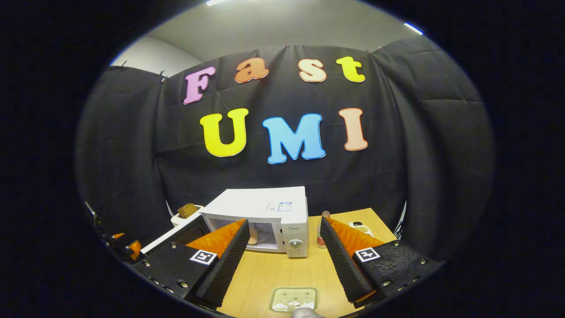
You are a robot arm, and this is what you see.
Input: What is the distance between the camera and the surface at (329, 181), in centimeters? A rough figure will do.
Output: approx. 86 cm
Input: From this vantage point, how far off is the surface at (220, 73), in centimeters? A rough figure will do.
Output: approx. 75 cm
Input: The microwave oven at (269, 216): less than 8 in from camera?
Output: nope
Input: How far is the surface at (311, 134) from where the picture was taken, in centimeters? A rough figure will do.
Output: approx. 83 cm
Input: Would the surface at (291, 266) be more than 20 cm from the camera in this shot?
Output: yep
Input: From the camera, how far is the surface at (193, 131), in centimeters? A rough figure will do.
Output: approx. 79 cm
